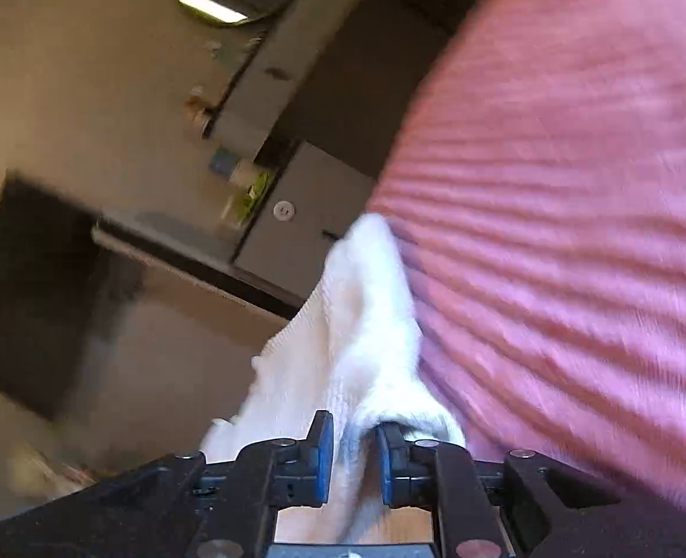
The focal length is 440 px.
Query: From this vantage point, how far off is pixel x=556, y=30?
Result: ~0.18 m
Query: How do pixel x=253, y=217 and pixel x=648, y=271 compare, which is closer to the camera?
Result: pixel x=648, y=271
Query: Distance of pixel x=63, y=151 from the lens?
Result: ~1.34 m
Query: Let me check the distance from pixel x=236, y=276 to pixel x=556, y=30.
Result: ~1.32 m
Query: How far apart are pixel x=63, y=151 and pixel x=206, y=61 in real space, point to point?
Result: ~0.63 m
